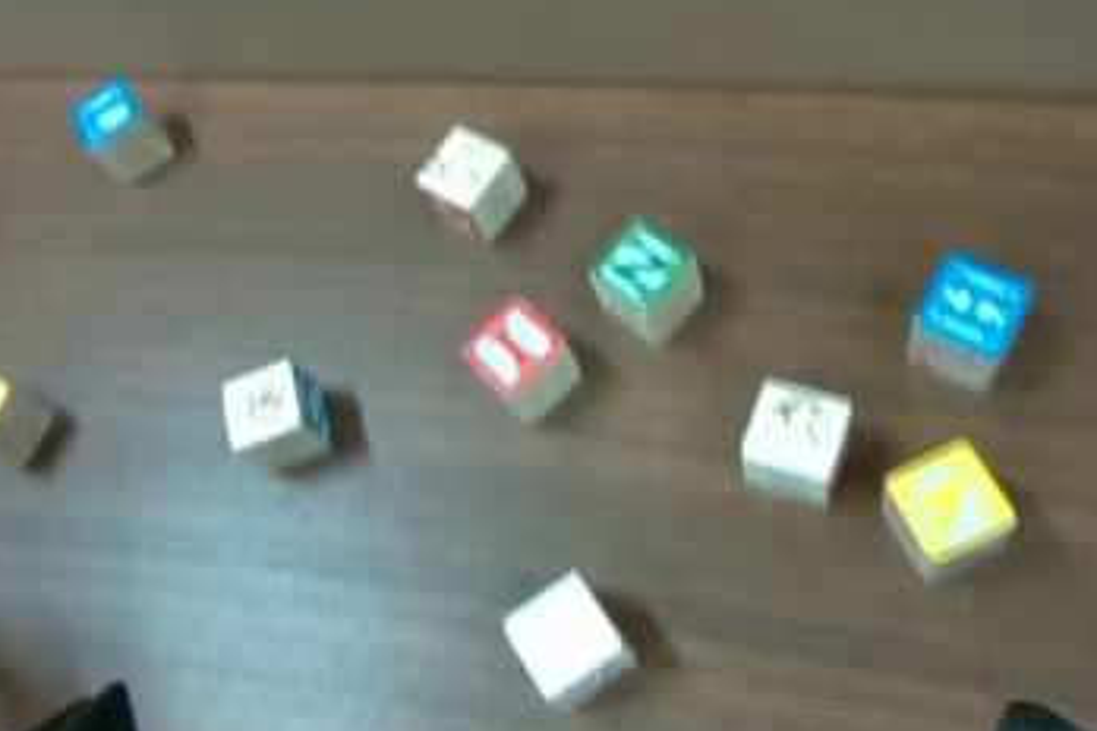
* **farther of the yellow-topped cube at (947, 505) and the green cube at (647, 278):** The green cube.
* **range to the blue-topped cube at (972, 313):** 13 inches.
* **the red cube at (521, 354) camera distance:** 15 inches.
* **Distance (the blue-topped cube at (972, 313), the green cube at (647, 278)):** 4 inches.
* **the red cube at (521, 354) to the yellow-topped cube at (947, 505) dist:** 6 inches.
